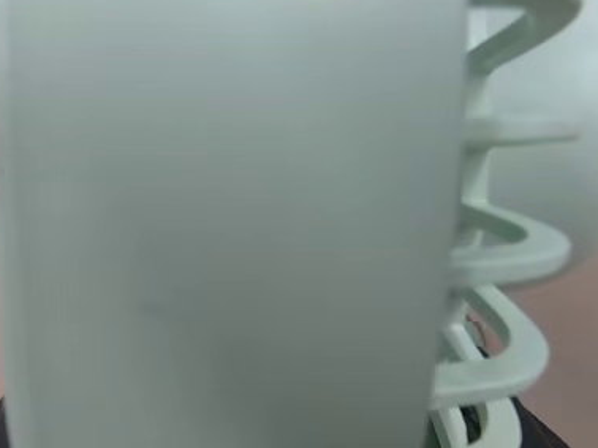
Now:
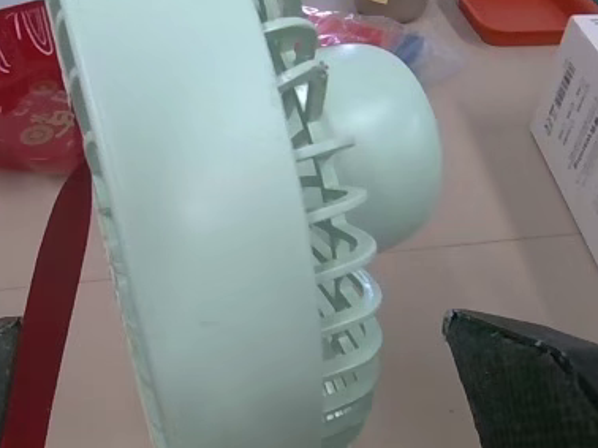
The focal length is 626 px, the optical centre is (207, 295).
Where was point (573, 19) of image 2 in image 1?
out of view
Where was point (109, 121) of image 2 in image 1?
moved
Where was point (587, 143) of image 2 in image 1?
out of view
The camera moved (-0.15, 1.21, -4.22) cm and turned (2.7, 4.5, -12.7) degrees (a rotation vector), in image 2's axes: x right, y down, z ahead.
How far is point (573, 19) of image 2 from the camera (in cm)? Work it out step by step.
Same point in image 1: out of view, so can't triangulate
Depth by eye ≈ 38.8 cm
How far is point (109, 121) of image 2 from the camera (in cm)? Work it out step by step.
Same point in image 1: it moved, so can't triangulate
Depth by eye ≈ 7.8 cm
